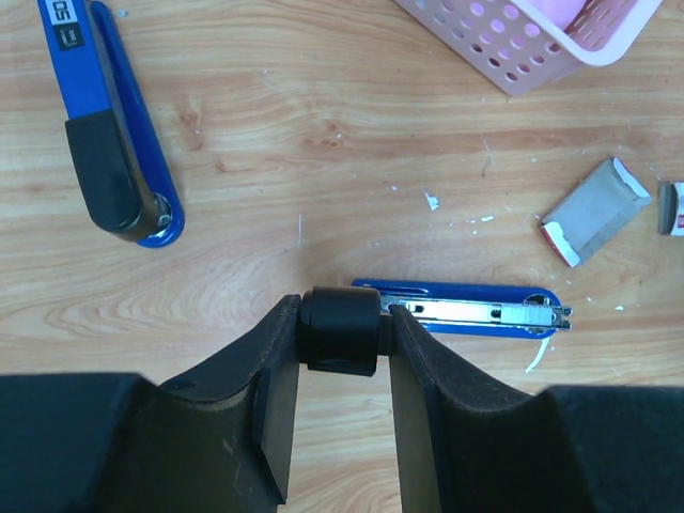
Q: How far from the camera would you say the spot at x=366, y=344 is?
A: 5.3 in
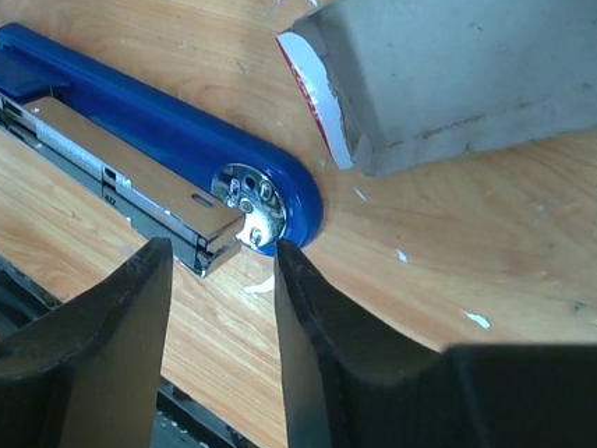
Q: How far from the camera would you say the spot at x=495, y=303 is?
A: 5.9 in
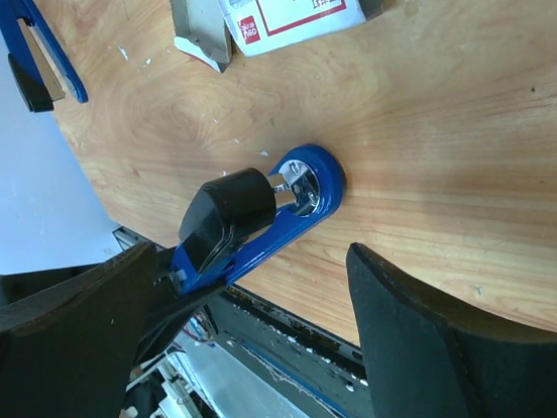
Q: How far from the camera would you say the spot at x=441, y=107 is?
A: 5.1 in
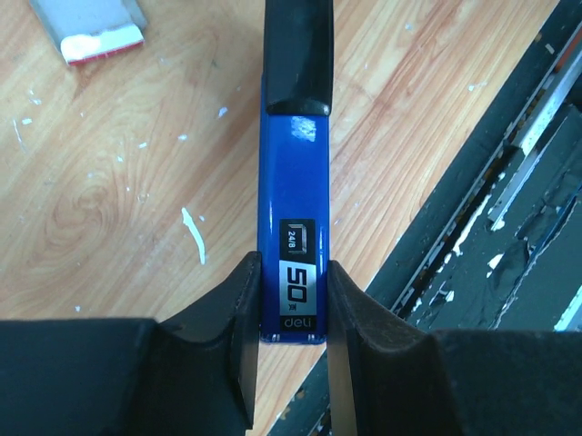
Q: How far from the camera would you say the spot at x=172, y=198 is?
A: 7.8 in
